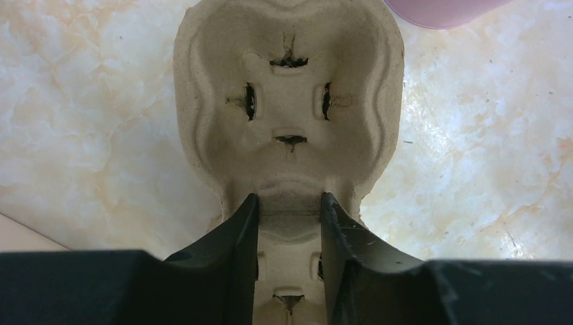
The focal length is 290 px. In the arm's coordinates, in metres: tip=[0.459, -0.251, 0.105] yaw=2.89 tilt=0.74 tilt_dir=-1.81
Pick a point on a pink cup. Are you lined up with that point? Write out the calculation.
Pink cup: at (432, 13)
Where the gripper would land if it went straight down: (291, 200)
Gap right in the image ≈ 0.091 m
Gap up in the image ≈ 0.110 m
Image right, in the arm's axes = (cos(yaw), sin(yaw)) = (cos(2.89), sin(2.89)) = (-0.969, 0.249)
Image up, in the arm's axes = (-sin(yaw), cos(yaw)) = (-0.249, -0.969)
Move = gap right × image right + gap up × image up = 0.091 × (-0.969, 0.249) + 0.110 × (-0.249, -0.969) = (-0.116, -0.084) m
New position = tip + move = (0.459, -0.251) + (-0.116, -0.084) = (0.343, -0.335) m
Distance to move = √((-0.116)² + (-0.084)²) = 0.143 m
Lined up (within 0.02 m)? 0.143 ≥ 0.02, so no
